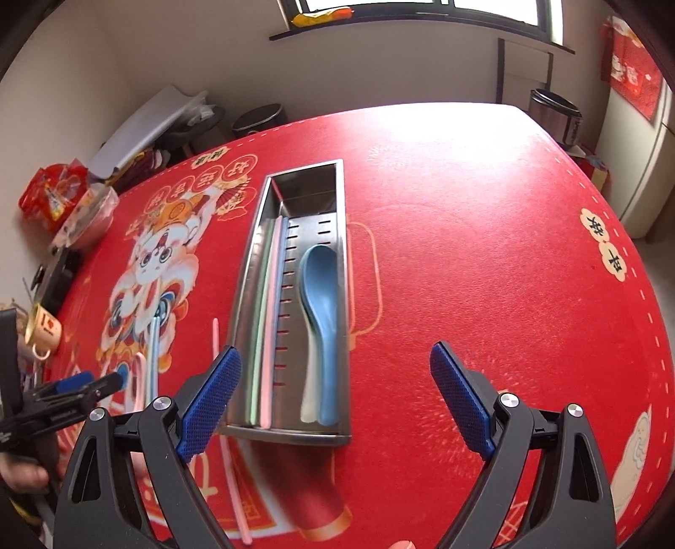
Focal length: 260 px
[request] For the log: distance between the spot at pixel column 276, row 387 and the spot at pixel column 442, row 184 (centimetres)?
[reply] Around 28.8 cm.
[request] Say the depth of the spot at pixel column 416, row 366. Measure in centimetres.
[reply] Around 18.8 cm.
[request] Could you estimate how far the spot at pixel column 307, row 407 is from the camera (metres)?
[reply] Around 0.175 m.
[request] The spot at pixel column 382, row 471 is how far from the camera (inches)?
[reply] Around 5.9 in.
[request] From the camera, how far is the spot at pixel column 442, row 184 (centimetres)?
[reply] Around 28.6 cm.
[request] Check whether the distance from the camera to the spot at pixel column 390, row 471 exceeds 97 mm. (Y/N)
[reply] Y.
